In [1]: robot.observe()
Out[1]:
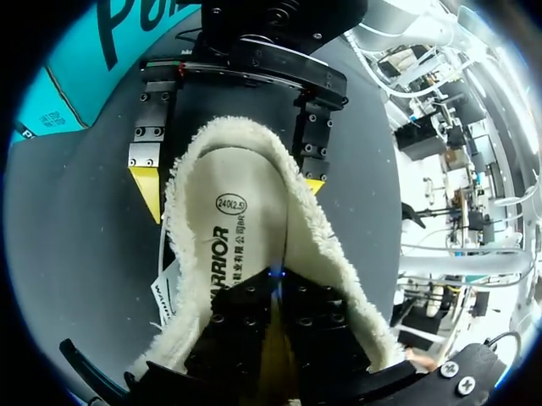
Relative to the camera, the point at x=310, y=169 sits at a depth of 106 mm.
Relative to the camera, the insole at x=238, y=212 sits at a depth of 95 mm.
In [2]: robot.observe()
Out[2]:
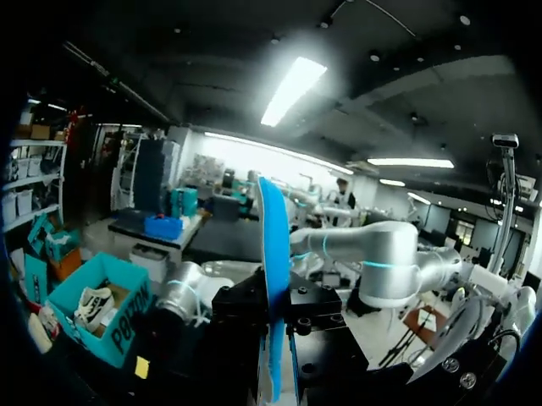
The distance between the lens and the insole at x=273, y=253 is 83 mm.
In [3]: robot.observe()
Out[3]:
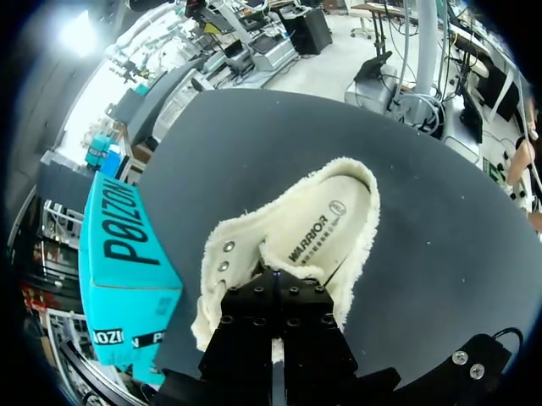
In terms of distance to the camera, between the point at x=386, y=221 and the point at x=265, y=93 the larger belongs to the point at x=265, y=93.
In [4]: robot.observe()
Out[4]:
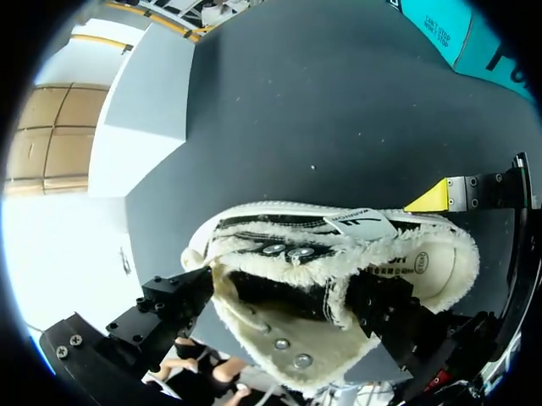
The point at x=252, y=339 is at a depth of 88 mm.
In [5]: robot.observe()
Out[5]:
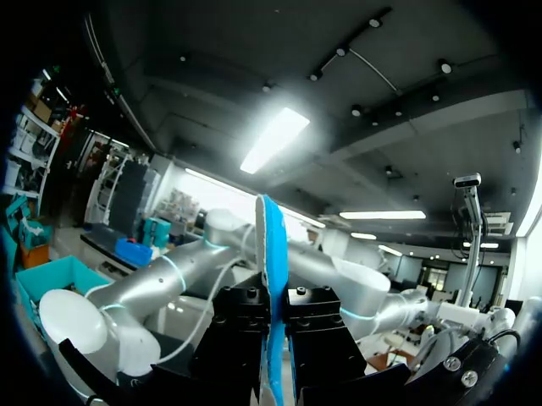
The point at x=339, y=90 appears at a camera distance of 1765 mm.
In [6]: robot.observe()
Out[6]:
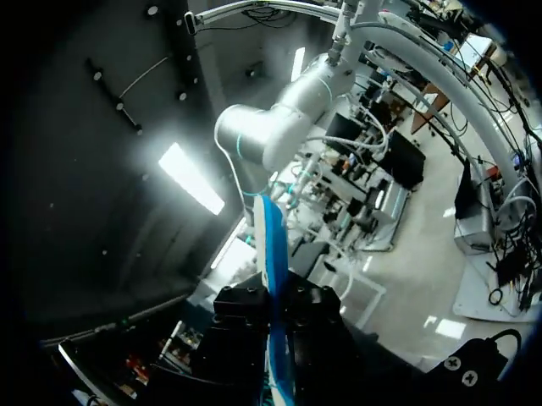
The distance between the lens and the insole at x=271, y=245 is 95 mm.
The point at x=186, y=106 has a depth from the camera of 2085 mm.
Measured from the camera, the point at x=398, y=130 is 2776 mm away.
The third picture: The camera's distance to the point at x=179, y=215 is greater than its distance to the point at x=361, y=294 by 144 mm.
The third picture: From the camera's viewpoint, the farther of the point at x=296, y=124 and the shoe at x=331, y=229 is the point at x=296, y=124.
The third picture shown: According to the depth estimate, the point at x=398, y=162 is 167 mm from the camera.
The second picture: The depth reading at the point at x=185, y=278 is 401 mm.
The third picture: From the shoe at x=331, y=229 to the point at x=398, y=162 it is 121 mm.
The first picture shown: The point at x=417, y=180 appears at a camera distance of 1915 mm.
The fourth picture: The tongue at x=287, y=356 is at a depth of 76 mm.
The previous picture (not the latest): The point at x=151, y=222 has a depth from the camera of 1692 mm.
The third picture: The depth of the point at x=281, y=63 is 1377 mm.
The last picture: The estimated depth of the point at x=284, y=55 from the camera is 2978 mm.
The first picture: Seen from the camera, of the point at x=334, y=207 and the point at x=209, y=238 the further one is the point at x=334, y=207.
